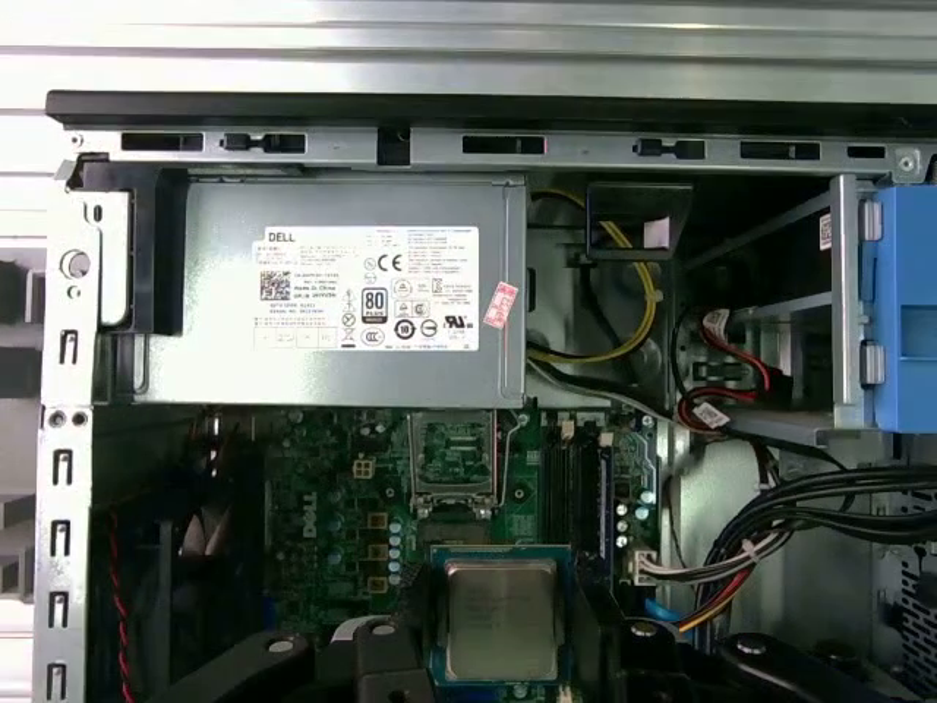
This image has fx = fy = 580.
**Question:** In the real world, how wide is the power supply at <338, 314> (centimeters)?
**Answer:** 10.6 cm.

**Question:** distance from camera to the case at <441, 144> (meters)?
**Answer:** 0.189 m.

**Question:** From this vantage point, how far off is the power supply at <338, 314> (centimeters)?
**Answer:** 19.7 cm.

